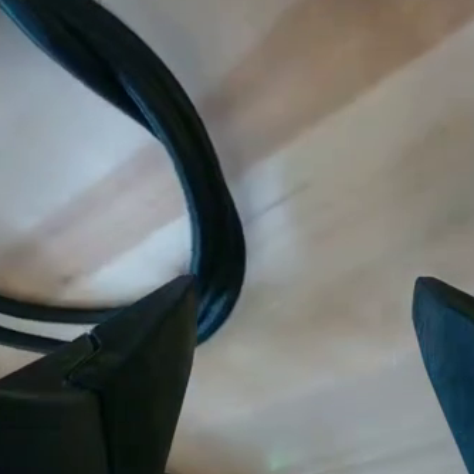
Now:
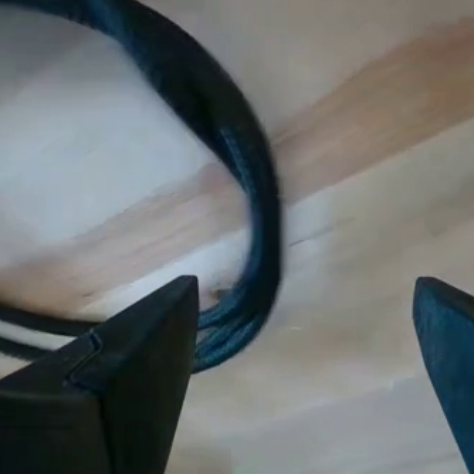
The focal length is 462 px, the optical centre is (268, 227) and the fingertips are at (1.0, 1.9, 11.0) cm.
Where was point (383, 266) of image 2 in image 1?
[358, 233]
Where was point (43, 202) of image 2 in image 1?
[7, 188]
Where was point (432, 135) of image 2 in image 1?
[378, 81]
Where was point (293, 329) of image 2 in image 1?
[273, 306]
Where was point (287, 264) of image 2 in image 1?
[249, 242]
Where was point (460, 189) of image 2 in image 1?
[424, 140]
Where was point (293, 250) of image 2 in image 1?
[253, 225]
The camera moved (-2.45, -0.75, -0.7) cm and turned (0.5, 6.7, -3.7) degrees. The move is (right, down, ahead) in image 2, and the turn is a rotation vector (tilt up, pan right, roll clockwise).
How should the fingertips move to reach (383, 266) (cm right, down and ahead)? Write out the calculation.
In image 1: (358, 233)
Lens distortion: small
Corrected for the turn = (358, 233) rotated by (-0.5, -6.7, 3.7) degrees = (302, 241)
Disparity in x = 302 − 383 = -81 px
Pixels from centre = 302 − 268 = 34 px
Depth = (focal length × move right − pixels from centre × move ahead) ÷ disparity = (462 × (-2.45) − 34 × (-0.7)) ÷ (-81) = (-1131.9 − (-23.8)) ÷ (-81) = -1108.1 ÷ (-81) = 13.7 cm
Right of the camera = (x − centre x) × depth ÷ focal length = (383 − 268) × 13.7 ÷ 462 = 3.4 cm
Down from the camera = (y − centre y) × depth ÷ focal length = (266 − 227) × 13.7 ÷ 462 = 1.2 cm
From the fingertips = (right, down, depth) − fingertips = (3.4, 1.2, 13.7) − (1.0, 1.9, 11.0) = (2.4, -0.7, 2.7) cm
Would closing now pinch that exact spot? no
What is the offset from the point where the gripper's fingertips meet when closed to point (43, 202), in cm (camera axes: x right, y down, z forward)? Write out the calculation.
In image 1: (7, 188)
Lens distortion: small
Corrected for the turn = (7, 188) rotated by (-0.5, -6.7, 3.7) degrees = (-66, 169)
Disparity in x = -66 − 43 = -109 px
Pixels from centre = -66 − 268 = -334 px
Depth = (focal length × move right − pixels from centre × move ahead) ÷ disparity = (462 × (-2.45) − (-334) × (-0.7)) ÷ (-109) = (-1131.9 − 233.8) ÷ (-109) = -1365.7 ÷ (-109) = 12.5 cm
Right of the camera = (x − centre x) × depth ÷ focal length = (43 − 268) × 12.5 ÷ 462 = -6.1 cm
Down from the camera = (y − centre y) × depth ÷ focal length = (202 − 227) × 12.5 ÷ 462 = -0.7 cm
From the fingertips = (right, down, depth) − fingertips = (-6.1, -0.7, 12.5) − (1.0, 1.9, 11.0) = (-7.1, -2.6, 1.5) cm
Would closing now pinch that exact spot? no
